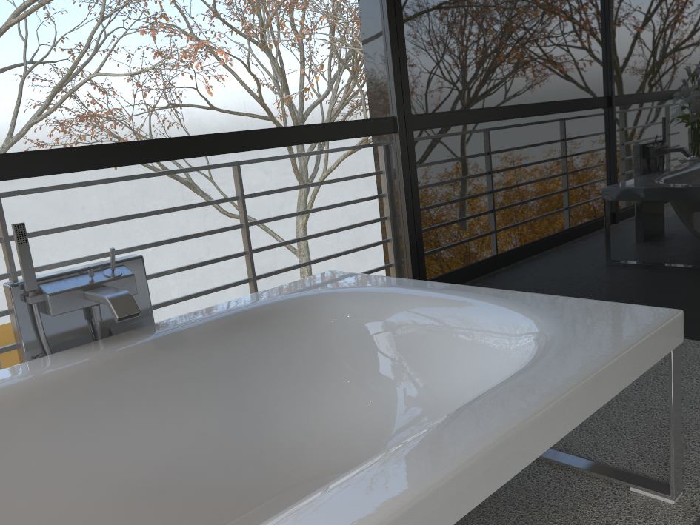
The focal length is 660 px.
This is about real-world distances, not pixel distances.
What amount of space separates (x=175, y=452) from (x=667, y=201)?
85.7 inches

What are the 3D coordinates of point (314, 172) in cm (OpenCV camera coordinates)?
(-101, -257, 1870)

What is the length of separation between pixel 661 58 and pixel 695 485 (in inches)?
67.2

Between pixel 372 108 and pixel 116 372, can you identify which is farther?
pixel 372 108

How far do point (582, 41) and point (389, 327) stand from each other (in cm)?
165

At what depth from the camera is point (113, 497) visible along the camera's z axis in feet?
5.59

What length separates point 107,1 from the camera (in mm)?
4175

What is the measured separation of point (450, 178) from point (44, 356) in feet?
7.53

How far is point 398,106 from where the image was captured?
143 inches

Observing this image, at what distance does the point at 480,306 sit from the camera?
1.91 meters

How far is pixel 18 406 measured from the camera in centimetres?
164

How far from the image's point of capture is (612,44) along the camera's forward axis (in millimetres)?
2760

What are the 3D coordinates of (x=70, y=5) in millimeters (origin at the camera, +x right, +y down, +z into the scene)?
(-1708, -1573, 4036)

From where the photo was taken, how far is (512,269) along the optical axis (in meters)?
3.37

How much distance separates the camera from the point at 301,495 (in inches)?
74.2

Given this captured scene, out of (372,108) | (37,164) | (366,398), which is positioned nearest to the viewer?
(366,398)

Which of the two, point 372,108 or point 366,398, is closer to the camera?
point 366,398

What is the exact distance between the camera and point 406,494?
960 mm

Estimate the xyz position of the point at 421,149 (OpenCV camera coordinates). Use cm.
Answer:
(39, -62, 363)

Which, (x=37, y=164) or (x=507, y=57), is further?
(x=507, y=57)

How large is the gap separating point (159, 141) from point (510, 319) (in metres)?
1.65

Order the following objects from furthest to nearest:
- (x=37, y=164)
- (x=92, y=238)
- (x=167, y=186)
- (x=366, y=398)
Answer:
(x=167, y=186)
(x=92, y=238)
(x=37, y=164)
(x=366, y=398)

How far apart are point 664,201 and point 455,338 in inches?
54.7
